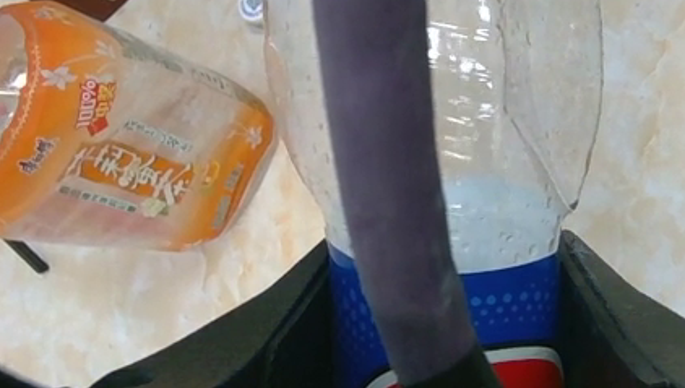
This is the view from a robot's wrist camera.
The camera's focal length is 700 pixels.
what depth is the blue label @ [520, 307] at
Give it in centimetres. 10.5 centimetres
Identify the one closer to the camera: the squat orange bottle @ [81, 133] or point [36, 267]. the squat orange bottle @ [81, 133]
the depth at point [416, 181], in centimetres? 7.7 centimetres
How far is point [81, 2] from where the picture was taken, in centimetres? 51.0 centimetres
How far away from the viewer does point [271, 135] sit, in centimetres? 40.8 centimetres
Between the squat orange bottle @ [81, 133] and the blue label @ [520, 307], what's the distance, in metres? 0.257 metres
